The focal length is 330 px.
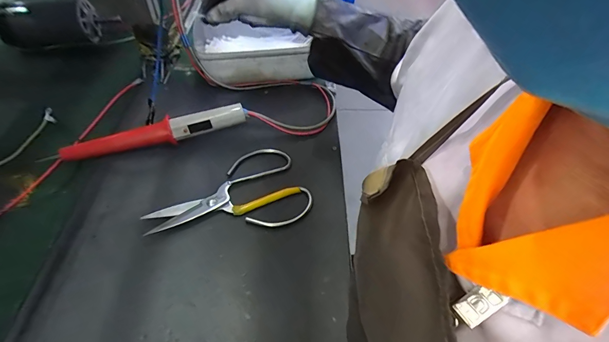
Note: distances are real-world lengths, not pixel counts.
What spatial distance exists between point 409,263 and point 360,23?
0.317m

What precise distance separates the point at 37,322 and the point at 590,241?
442 millimetres

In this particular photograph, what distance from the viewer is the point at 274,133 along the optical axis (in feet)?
1.654

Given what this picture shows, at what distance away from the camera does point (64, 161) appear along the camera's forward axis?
17.78 inches

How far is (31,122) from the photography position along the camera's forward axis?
51.9 cm

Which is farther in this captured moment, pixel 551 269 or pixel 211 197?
pixel 211 197

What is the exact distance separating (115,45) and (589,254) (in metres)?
0.770

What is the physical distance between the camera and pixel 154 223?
0.398m

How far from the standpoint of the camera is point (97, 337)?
1.067 feet

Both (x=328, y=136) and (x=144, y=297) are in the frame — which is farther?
(x=328, y=136)

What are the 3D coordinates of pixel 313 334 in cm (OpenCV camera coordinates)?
(0.9, 16.5, 33.7)

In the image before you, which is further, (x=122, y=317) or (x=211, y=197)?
(x=211, y=197)

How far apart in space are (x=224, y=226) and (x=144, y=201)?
0.388ft

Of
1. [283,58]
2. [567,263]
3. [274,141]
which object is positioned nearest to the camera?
[567,263]

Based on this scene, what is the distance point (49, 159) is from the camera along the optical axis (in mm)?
454

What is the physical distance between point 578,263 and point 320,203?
1.058 ft

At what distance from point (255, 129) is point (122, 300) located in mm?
275

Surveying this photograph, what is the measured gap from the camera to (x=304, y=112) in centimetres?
56.4

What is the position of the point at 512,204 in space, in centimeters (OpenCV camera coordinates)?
(10.8, 1.7, 17.2)

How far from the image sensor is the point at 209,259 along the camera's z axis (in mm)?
380

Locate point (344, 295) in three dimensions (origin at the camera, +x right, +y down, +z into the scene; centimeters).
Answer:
(4.3, 13.4, 35.9)

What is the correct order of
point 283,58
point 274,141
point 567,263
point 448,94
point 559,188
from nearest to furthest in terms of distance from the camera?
1. point 567,263
2. point 559,188
3. point 448,94
4. point 274,141
5. point 283,58

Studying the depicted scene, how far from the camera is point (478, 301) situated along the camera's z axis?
15.5cm
